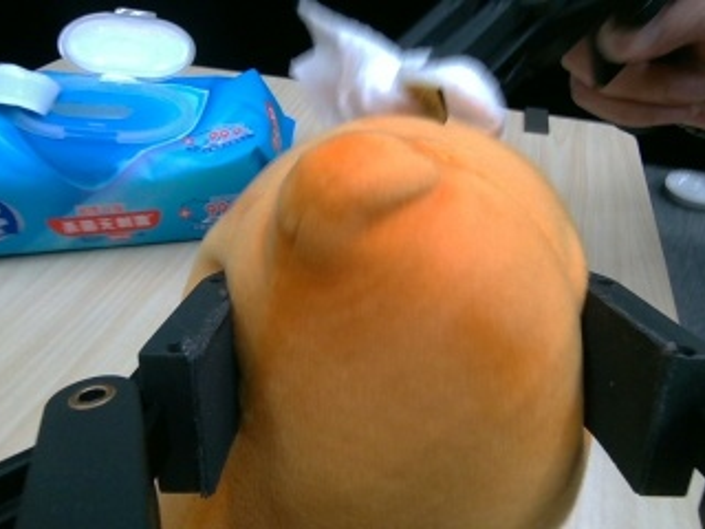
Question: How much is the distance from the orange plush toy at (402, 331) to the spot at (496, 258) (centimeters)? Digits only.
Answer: 1.8

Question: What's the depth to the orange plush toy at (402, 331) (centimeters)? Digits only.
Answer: 7.0

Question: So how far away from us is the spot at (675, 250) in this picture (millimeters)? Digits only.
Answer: 1331

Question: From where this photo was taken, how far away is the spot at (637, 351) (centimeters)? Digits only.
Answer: 6.9

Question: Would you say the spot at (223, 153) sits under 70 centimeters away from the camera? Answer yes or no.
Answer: Yes.

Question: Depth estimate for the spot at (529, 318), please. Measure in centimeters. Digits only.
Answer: 7.0

